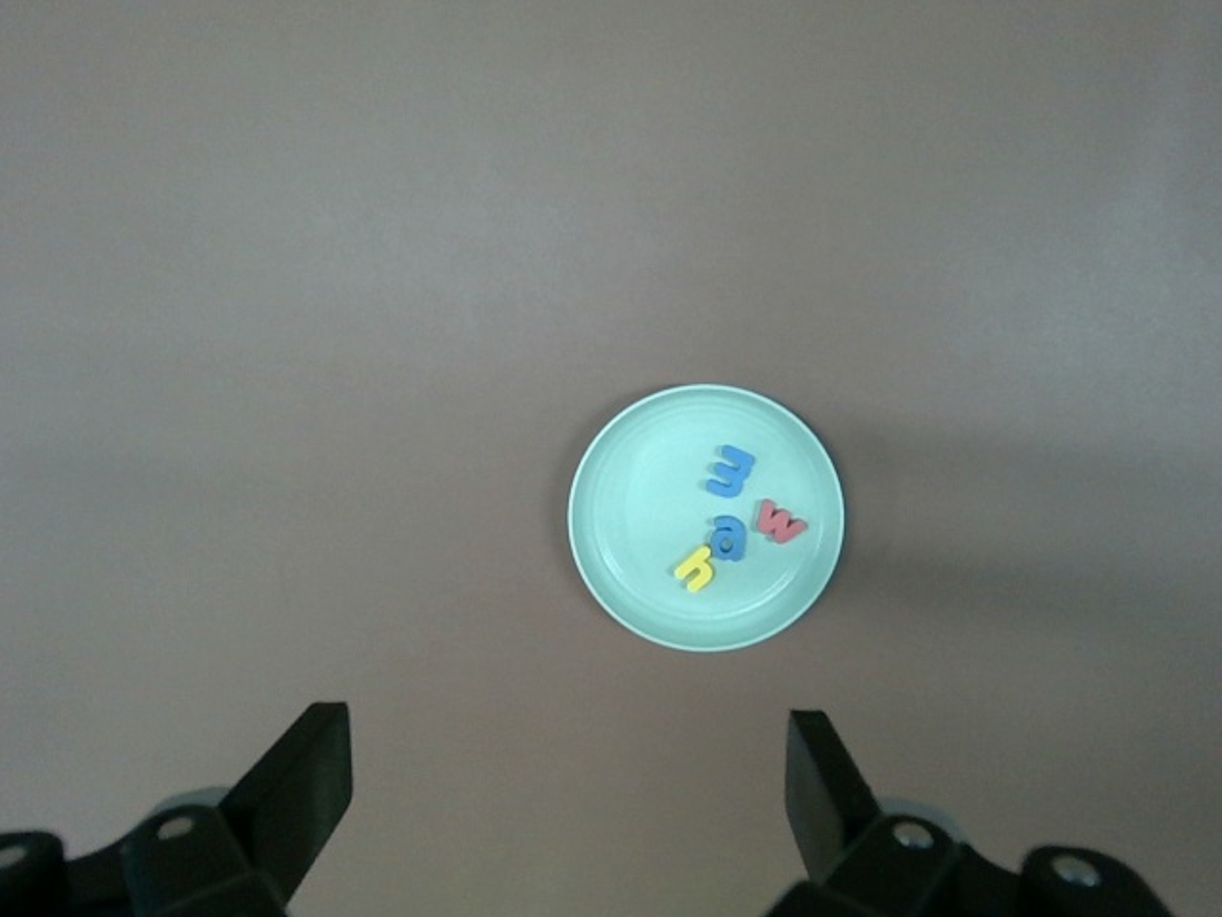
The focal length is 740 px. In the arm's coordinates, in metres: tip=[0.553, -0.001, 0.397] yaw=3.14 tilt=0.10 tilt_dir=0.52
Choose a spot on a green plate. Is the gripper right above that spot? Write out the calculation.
Green plate: at (642, 507)
Where the gripper would land: (648, 476)
Gap right in the image ≈ -0.005 m
Gap up in the image ≈ -0.023 m
Image right, in the arm's axes = (cos(yaw), sin(yaw)) = (cos(3.14), sin(3.14)) = (-1.000, 0.002)
Image up, in the arm's axes = (-sin(yaw), cos(yaw)) = (-0.002, -1.000)
Move = gap right × image right + gap up × image up = -0.005 × (-1.000, 0.002) + (-0.023) × (-0.002, -1.000) = (0.005, 0.023) m
Goal = tip + move = (0.553, -0.001) + (0.005, 0.023) = (0.558, 0.022) m
Distance to move = √(0.005² + 0.023²) = 0.024 m
Lined up (within 0.02 m)? 0.024 ≥ 0.02, so no
